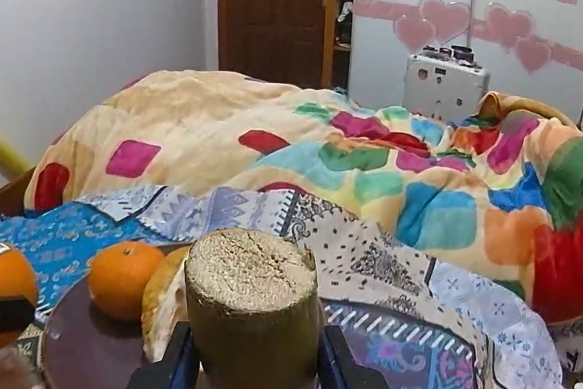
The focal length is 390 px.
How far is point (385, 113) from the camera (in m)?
0.984
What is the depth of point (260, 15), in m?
2.385
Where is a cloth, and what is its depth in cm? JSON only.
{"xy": [510, 196], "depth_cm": 55.6}
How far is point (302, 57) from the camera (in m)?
2.434
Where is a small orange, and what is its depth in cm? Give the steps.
Position in the image: (121, 269)
Edge pixels: (105, 315), (134, 242)
Size in pixels = sqrt((134 - 105)^2 + (315 - 242)^2) = 79 px
Actual size: about 5.6 cm
Depth = focal length * actual size / size in pixels = 390 * 5.6 / 79 = 27.6 cm
